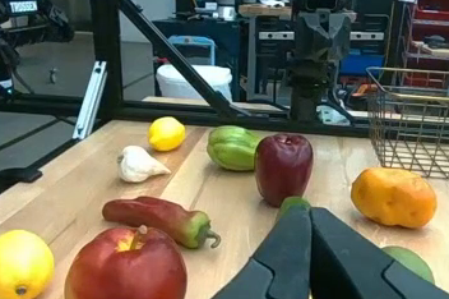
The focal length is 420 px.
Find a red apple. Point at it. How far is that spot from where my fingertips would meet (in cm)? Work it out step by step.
Where the fingertips would meet: pixel (313, 225), depth ≈ 10.9 cm
Red apple: pixel (129, 271), depth ≈ 25.0 cm
Forward = object depth − fingertip depth = 25.0 − 10.9 = 14.1 cm
Right of the fingertips ≈ -9.7 cm
Down from the fingertips ≈ 5.2 cm
Distance = √(forward² + right² + down²) = √(14.1² + (-9.7)² + 5.2²) = 17.9 cm
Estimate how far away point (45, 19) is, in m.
0.890
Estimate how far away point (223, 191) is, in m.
0.524
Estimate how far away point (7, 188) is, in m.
0.498
